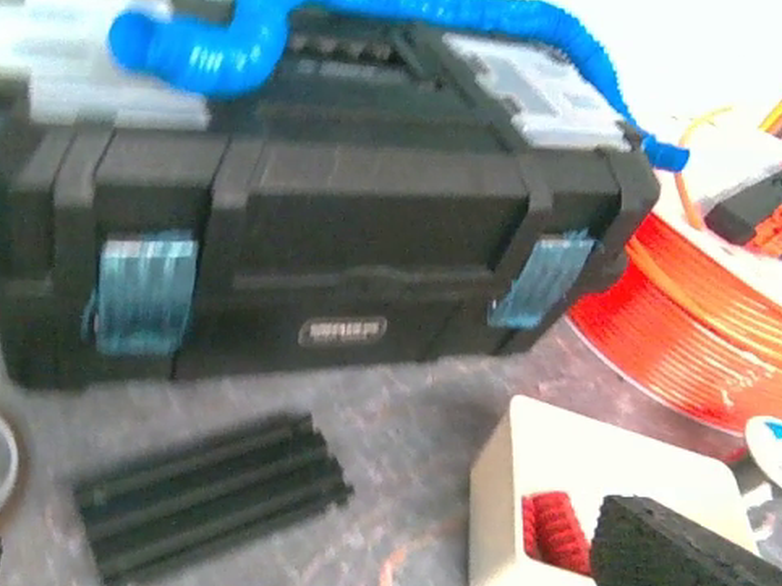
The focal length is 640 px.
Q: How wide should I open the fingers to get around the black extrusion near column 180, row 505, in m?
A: 0.063 m.
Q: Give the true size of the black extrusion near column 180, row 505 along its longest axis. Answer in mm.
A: 147 mm.
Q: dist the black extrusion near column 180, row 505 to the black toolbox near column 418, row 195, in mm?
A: 208 mm.
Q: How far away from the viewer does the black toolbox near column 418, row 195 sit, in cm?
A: 33.1 cm.
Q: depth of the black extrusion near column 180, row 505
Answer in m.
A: 0.348 m.
